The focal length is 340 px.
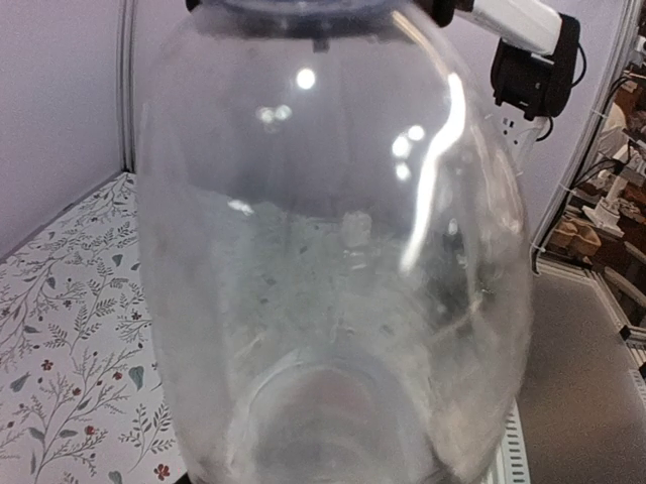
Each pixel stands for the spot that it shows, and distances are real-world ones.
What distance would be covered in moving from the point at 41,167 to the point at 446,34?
798 mm

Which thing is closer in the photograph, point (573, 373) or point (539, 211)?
point (573, 373)

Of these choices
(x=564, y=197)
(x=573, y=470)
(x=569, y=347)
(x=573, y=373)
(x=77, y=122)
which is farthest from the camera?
(x=564, y=197)

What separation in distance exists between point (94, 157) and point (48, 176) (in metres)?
0.143

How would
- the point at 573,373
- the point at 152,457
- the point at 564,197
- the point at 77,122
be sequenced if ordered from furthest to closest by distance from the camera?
the point at 564,197, the point at 77,122, the point at 573,373, the point at 152,457

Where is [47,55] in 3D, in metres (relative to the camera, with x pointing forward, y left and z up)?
(0.421, 0.487, 0.325)

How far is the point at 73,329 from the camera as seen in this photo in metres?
0.365

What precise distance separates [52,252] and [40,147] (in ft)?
0.673

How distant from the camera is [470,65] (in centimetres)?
55.4

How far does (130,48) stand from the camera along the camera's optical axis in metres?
0.623

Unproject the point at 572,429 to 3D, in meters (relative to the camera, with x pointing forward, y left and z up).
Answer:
(0.356, -0.371, -0.282)

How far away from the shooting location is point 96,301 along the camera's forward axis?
41.2cm

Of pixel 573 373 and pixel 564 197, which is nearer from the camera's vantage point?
pixel 573 373

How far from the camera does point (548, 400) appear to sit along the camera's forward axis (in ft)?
1.308

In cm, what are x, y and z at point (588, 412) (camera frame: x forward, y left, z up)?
(37.8, -42.4, -27.7)

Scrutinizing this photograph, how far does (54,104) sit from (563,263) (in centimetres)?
122.3

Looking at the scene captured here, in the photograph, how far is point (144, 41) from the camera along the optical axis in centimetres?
62.1

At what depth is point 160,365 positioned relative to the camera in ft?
1.155

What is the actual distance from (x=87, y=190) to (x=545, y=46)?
0.861 meters

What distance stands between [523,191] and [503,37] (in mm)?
480

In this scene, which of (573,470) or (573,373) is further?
(573,373)

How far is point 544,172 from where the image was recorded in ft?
2.072

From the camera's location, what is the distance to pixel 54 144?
1.683 ft
